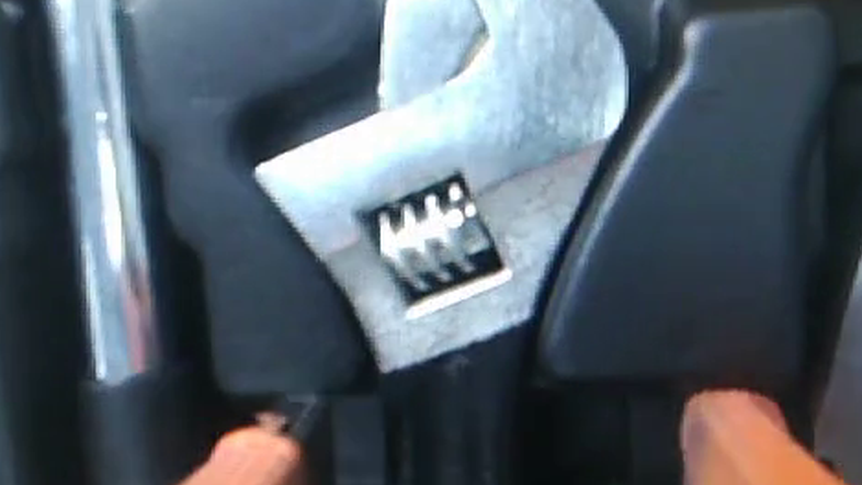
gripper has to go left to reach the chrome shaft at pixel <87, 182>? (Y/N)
Y.
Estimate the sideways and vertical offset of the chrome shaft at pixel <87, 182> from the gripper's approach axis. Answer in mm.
56 to the left, 35 up
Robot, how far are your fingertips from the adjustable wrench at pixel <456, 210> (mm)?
35
